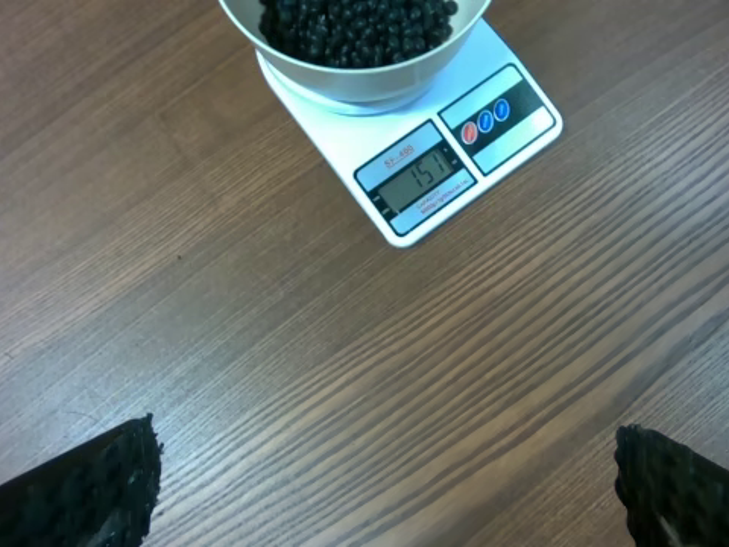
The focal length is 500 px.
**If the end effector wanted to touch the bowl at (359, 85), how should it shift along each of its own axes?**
23 mm left, 46 mm up, 221 mm forward.

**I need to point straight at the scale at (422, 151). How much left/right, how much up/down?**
15 mm right, 0 mm up.

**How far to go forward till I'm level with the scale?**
About 267 mm.

